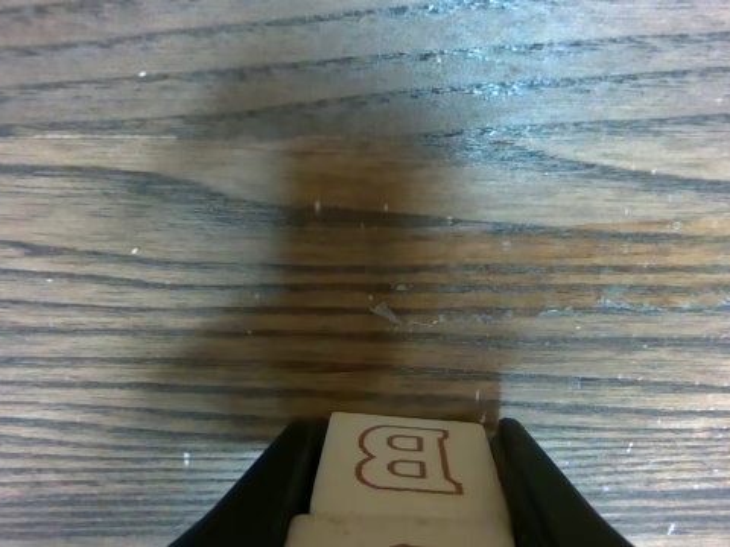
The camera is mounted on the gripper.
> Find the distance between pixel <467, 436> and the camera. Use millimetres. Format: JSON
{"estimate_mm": 93}
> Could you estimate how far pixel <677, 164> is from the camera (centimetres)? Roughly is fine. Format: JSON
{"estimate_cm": 9}
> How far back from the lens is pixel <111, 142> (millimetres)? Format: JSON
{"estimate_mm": 89}
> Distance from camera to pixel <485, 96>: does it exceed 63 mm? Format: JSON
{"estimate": true}
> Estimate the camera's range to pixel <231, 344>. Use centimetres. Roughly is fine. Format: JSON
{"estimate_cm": 10}
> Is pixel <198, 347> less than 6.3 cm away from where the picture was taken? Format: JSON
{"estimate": false}
